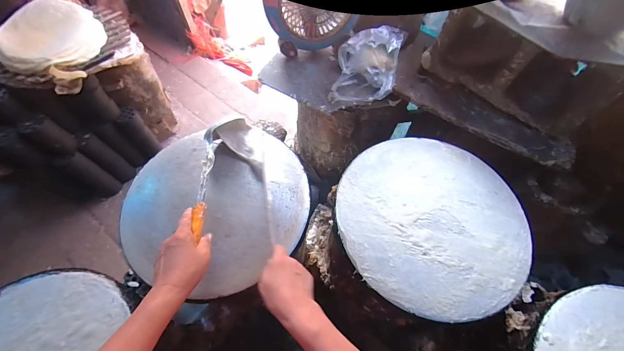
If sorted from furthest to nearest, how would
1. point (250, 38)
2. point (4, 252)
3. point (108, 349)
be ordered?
1. point (250, 38)
2. point (4, 252)
3. point (108, 349)

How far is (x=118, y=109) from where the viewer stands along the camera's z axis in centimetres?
132.6

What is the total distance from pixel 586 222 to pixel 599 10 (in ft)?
1.548

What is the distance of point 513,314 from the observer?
0.533 metres

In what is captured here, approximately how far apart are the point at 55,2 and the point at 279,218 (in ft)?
4.592

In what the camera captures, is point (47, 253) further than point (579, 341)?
Yes

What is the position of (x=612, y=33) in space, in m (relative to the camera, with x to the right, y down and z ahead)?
(0.525, -0.249, 0.482)

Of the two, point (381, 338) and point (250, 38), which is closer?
point (381, 338)

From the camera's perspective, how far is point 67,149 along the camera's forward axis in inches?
46.07

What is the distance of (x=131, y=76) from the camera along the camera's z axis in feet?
4.229

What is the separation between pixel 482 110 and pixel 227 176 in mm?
630

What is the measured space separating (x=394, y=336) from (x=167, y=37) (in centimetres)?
247.0

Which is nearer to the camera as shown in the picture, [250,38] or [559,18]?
[559,18]

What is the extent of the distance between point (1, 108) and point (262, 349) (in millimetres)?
1435

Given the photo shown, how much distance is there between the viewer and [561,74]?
58.5 cm

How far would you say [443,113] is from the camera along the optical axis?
68.1cm

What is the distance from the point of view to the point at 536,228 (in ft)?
2.197

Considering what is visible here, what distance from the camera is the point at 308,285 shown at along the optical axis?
43.3cm

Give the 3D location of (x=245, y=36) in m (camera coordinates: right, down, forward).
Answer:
(-0.592, -1.233, 2.451)

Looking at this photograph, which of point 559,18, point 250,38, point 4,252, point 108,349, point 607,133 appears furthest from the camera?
point 250,38

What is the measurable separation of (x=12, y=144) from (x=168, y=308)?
48.51 inches

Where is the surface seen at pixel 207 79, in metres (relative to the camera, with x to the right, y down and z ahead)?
(-0.766, -0.709, 2.034)

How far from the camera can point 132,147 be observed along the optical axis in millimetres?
1497
